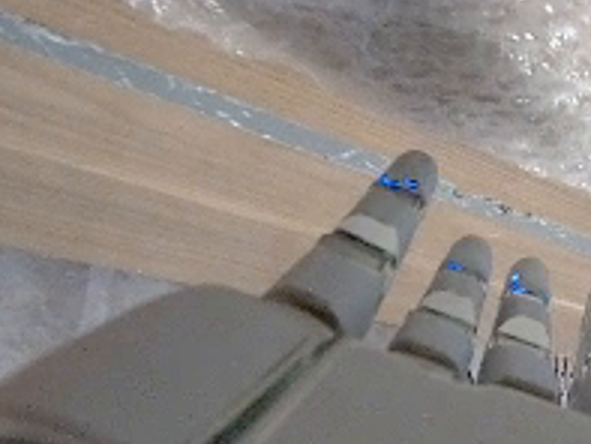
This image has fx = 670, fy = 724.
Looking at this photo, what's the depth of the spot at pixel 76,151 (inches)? ~12.1 inches
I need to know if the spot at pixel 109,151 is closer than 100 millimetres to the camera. nope
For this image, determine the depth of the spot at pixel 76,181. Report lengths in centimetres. ~33.8 centimetres
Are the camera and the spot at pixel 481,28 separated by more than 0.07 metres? yep
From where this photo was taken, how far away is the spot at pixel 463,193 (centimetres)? ~27.8 centimetres
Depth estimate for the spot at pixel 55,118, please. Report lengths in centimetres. ~27.9 centimetres
